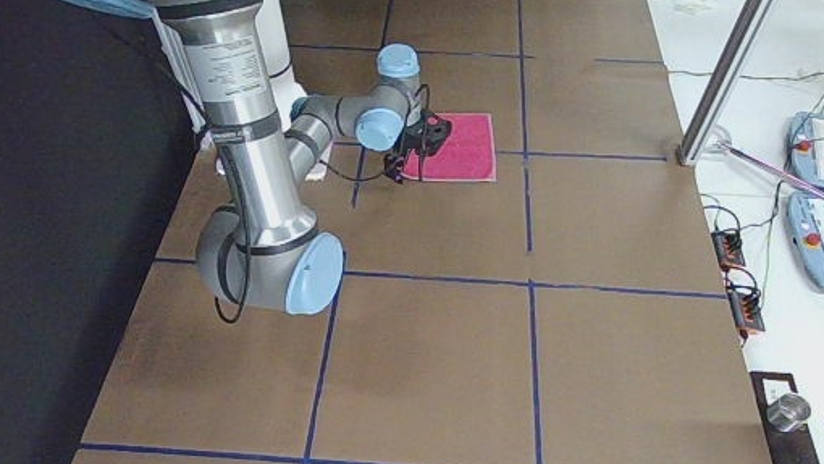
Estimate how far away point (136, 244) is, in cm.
138.0
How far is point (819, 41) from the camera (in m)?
1.938
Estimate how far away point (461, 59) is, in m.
1.697
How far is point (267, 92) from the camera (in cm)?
70.8
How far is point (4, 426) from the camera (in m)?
0.972
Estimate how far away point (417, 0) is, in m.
1.873
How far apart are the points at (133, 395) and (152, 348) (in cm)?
9.8
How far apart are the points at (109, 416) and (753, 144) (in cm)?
170.4
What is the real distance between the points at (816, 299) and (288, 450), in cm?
119.3
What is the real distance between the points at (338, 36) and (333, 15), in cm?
10.3
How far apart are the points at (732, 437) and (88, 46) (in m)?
1.361
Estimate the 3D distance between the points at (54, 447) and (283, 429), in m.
0.461
